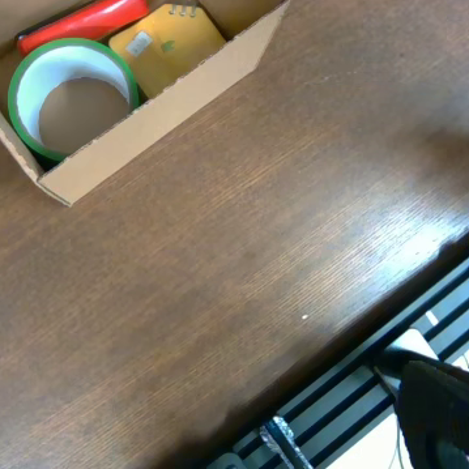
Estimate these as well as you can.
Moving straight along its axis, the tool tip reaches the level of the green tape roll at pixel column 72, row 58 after 27 centimetres.
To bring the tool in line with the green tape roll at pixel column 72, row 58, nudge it left.
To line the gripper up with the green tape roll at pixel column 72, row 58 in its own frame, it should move 9 centimetres left and 5 centimetres up.
